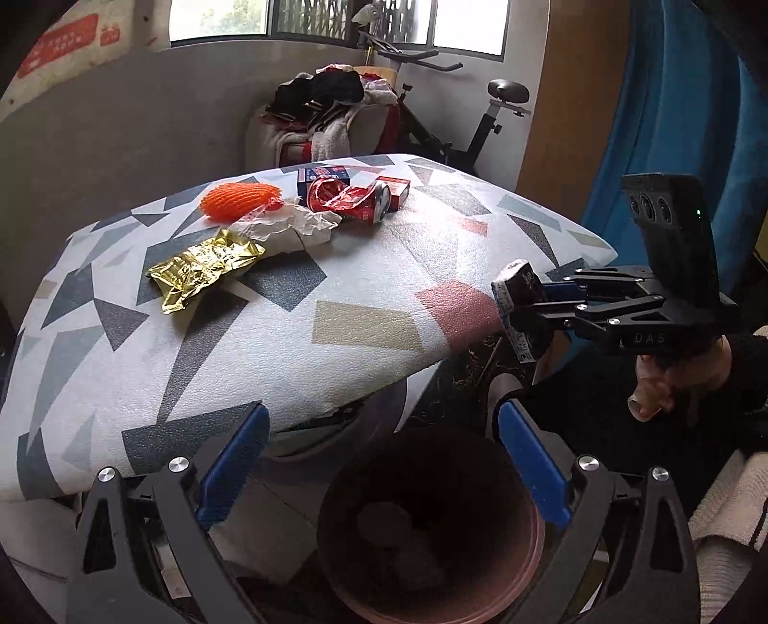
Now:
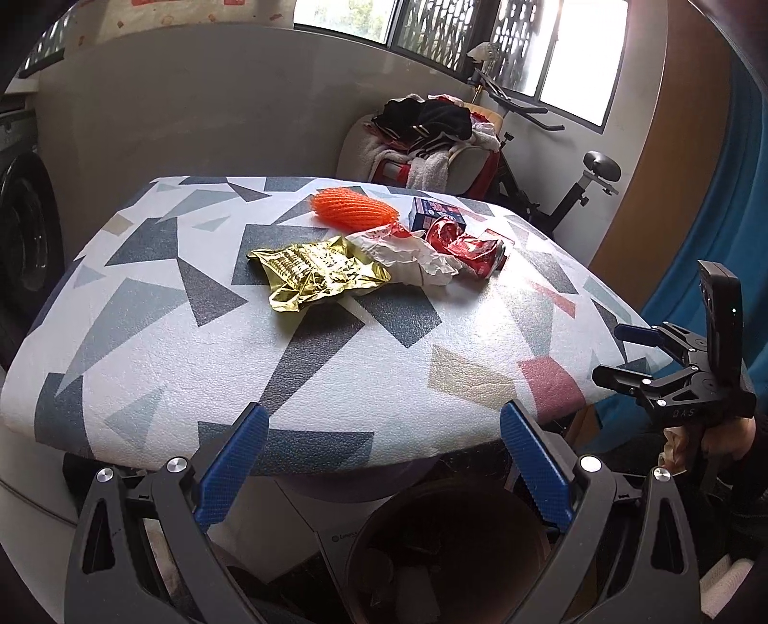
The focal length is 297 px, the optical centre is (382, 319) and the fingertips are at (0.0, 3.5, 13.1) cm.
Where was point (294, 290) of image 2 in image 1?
[179, 291]
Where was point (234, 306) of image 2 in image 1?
[139, 323]
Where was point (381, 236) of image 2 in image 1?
[256, 215]
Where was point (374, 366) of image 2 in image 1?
[258, 337]
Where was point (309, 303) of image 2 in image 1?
[194, 297]
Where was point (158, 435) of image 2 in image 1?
[97, 454]
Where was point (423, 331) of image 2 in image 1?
[307, 291]
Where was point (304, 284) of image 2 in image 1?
[186, 283]
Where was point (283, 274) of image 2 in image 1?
[171, 280]
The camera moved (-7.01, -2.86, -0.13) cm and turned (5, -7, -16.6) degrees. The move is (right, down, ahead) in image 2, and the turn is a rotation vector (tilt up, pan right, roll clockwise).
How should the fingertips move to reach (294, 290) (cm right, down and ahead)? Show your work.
Match in image 1: (179, 291)
Lens distortion: too large to triangulate
Depth ≈ 25.9 cm
Right of the camera ≈ -8.0 cm
Down from the camera ≈ -2.6 cm
From the fingertips = (right, down, depth) − fingertips = (-8.0, -2.6, 25.9) − (0.0, 3.5, 13.1) = (-8.0, -6.1, 12.8) cm
Between the fingers? no
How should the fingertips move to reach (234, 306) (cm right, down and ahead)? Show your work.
Match in image 1: (139, 323)
Lens distortion: too large to triangulate
Depth ≈ 25.4 cm
Right of the camera ≈ -13.9 cm
Down from the camera ≈ -1.2 cm
From the fingertips = (right, down, depth) − fingertips = (-13.9, -1.2, 25.4) − (0.0, 3.5, 13.1) = (-13.9, -4.7, 12.3) cm
Between the fingers? no
